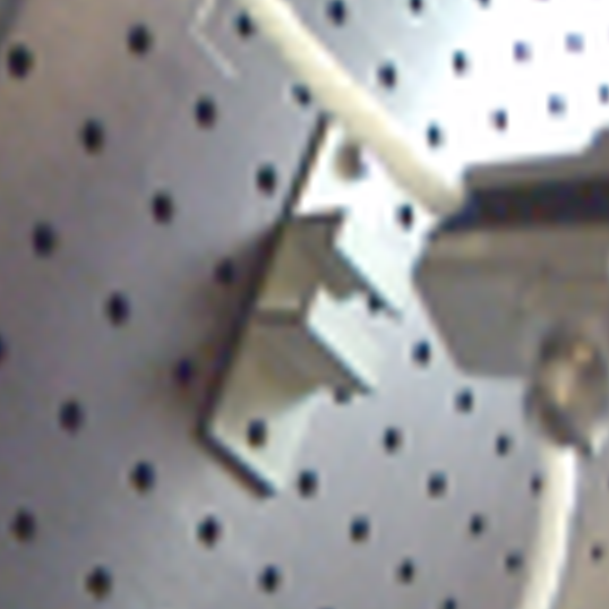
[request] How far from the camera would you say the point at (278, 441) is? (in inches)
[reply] 10.2 in, roughly.
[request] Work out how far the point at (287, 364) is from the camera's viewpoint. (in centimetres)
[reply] I'd estimate 26.2 cm.
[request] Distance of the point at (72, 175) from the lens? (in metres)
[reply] Somewhere near 0.226 m.
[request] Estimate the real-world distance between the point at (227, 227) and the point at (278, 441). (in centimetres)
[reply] About 4.9 cm.
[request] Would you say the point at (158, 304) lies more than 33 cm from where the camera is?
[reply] no
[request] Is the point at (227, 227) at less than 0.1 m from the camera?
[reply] no
